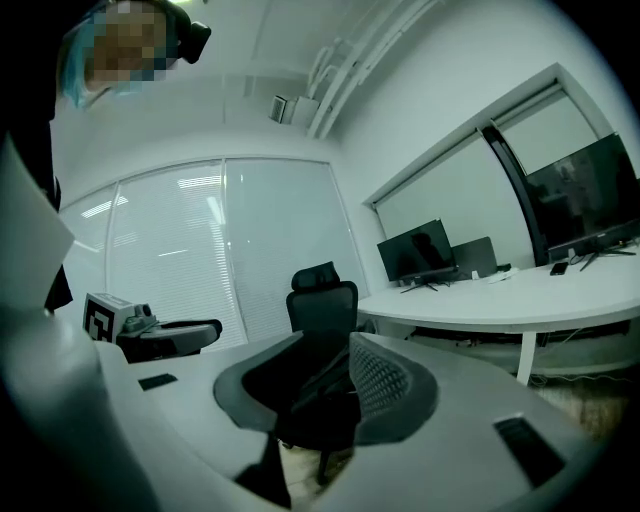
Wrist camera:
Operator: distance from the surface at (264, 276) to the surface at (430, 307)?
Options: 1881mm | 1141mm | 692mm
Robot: 1141mm
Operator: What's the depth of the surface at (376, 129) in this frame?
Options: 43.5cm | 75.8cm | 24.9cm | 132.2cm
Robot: 132.2cm
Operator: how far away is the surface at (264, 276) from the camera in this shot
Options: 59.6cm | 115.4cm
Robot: 115.4cm
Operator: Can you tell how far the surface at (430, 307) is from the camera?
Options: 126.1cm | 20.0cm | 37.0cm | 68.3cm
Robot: 68.3cm
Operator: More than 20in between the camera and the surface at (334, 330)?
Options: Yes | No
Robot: Yes
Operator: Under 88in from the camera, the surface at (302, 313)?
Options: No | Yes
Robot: Yes
